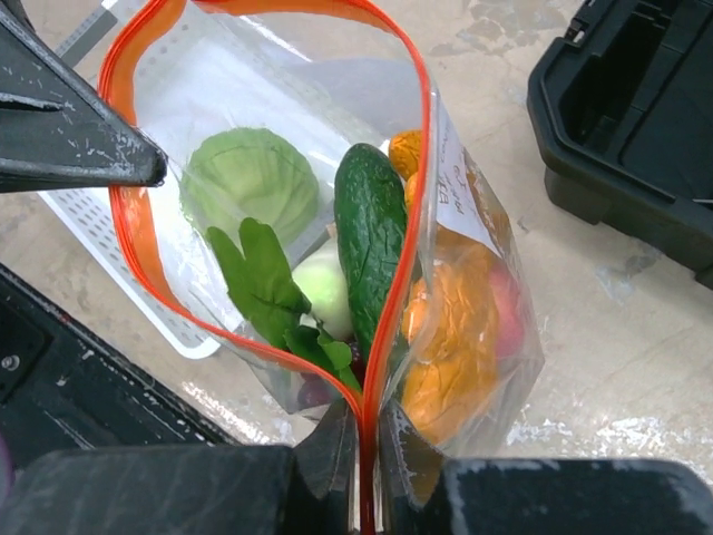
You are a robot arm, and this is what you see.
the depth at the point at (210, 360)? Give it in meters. 0.403 metres
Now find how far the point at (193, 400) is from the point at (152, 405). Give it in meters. 0.035 metres
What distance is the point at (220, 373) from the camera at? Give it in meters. 0.398 metres
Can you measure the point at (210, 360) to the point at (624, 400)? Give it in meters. 0.316 metres
